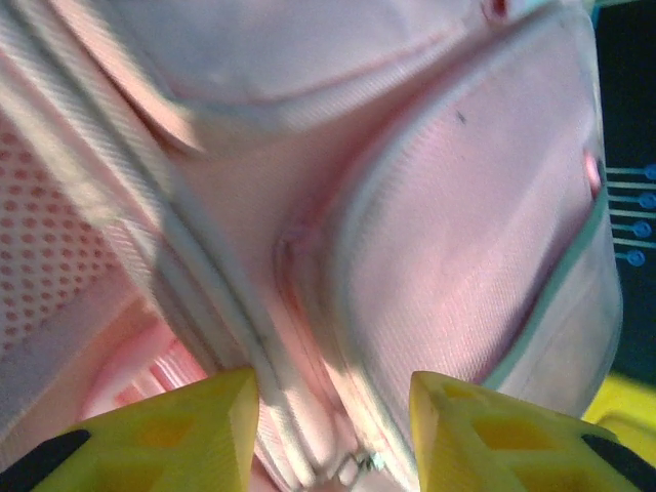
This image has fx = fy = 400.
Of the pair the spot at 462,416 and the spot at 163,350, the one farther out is the spot at 163,350.
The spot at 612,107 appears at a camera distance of 53.6 centimetres.
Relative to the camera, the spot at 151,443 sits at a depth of 6.8 centimetres.
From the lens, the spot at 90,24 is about 6.1 centimetres away.
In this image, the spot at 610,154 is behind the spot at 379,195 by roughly 43.5 centimetres.
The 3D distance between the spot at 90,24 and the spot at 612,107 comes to 65.4 centimetres.
